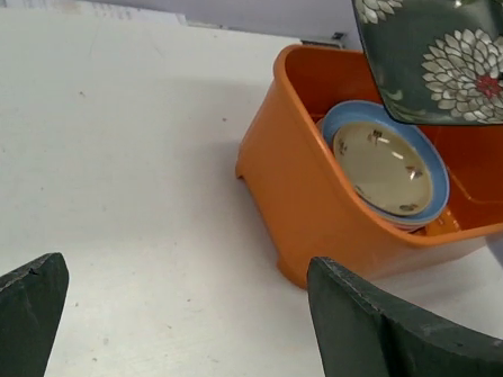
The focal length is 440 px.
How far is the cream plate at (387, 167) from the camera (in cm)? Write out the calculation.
True size ≈ 15.0 cm
Opposite edges: (343, 127), (424, 209)
Size in pixels = √((424 - 343)² + (209 - 127)²) = 115 px
Distance = focal length × true size / size in pixels = 440 × 15.0 / 115 = 57.4 cm
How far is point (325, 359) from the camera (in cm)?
12.8
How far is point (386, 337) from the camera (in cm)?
8.5
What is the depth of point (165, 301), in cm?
45.7
